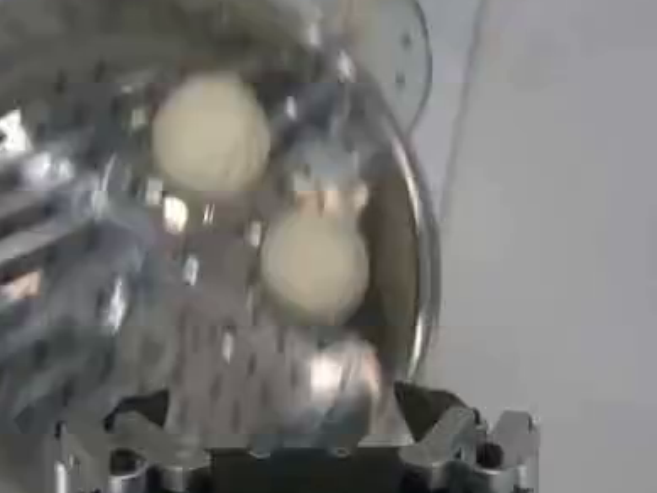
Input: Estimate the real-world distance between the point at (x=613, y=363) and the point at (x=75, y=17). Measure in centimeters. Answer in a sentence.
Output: The distance of the point at (x=613, y=363) from the point at (x=75, y=17) is about 43.6 cm.
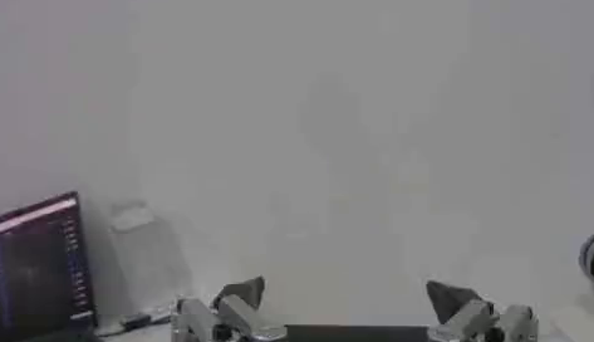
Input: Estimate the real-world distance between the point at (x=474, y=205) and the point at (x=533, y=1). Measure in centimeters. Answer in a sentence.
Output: The distance of the point at (x=474, y=205) from the point at (x=533, y=1) is about 30.5 cm.
